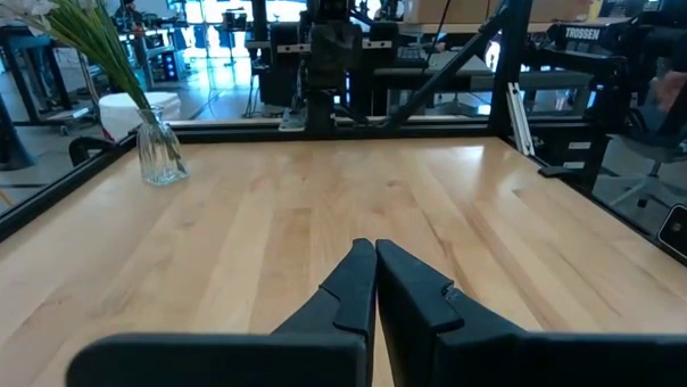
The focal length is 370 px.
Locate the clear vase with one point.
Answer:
[160, 151]

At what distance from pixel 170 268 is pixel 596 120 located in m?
0.83

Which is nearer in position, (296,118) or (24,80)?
(296,118)

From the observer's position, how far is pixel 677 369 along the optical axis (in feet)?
0.12

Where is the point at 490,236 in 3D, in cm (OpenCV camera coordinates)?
(16.5, 4.8, 41.4)

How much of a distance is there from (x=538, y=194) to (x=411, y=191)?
17.6 cm

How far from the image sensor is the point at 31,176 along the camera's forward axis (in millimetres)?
2720

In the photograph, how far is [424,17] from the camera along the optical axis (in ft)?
7.05

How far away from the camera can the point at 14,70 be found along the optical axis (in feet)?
11.09

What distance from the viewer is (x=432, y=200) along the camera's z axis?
494mm

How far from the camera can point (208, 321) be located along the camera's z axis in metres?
0.30

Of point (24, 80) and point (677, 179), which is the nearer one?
point (677, 179)

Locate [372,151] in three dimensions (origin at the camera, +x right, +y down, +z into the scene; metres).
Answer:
(0.053, -0.075, 0.673)

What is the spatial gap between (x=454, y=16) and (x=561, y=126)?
65.19 inches

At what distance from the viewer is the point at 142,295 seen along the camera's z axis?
1.076 ft

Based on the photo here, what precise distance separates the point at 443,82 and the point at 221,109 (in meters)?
3.83

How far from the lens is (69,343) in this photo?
279 mm

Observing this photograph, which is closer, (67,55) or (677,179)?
(677,179)
